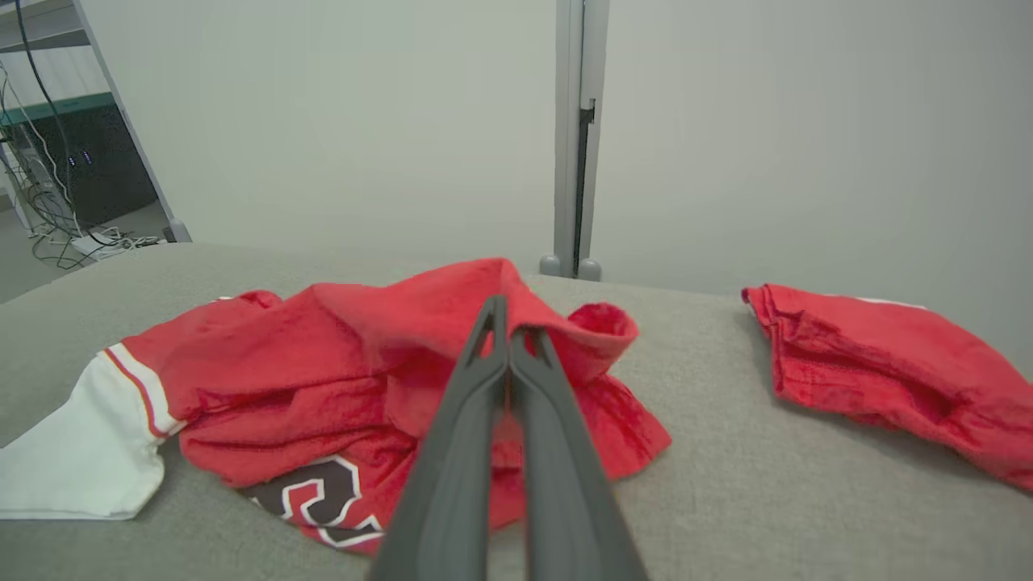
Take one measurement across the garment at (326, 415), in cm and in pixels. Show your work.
Physical span ≈ 13.4 cm
Edge pixels: (309, 287), (344, 547)
Apparent span = sqrt((344 - 309)^2 + (547 - 287)^2) = 262 px
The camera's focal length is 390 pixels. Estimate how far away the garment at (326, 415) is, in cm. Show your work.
Depth = focal length * physical span / apparent span = 390 * 13.4 / 262 = 19.9 cm
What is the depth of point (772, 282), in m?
0.603
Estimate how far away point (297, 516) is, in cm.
18.2
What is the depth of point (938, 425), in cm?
19.8
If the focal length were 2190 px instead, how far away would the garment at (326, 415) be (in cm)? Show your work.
Depth = focal length * physical span / apparent span = 2190 * 13.4 / 262 = 112.0 cm
